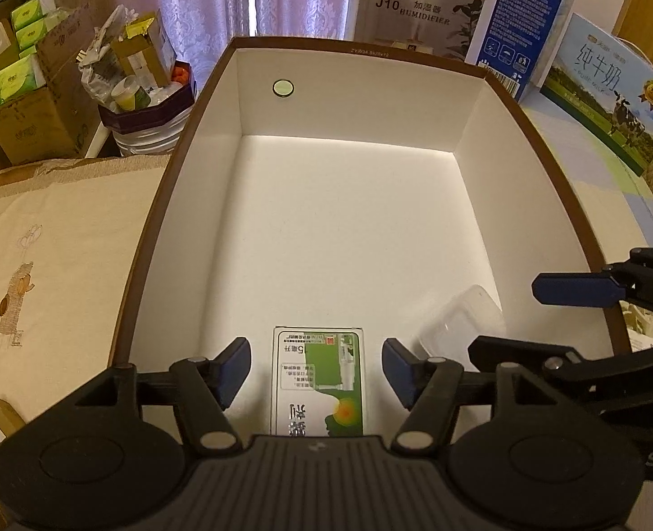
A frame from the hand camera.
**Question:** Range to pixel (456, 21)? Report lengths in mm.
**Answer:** 258 mm

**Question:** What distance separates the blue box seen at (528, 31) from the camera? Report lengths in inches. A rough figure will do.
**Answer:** 13 in

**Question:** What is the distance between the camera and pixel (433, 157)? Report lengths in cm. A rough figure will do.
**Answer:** 33 cm

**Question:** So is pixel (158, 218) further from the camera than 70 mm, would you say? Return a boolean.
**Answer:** True

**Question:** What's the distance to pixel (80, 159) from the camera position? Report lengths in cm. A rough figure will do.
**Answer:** 66 cm

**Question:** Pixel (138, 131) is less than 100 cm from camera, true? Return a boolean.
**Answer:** True

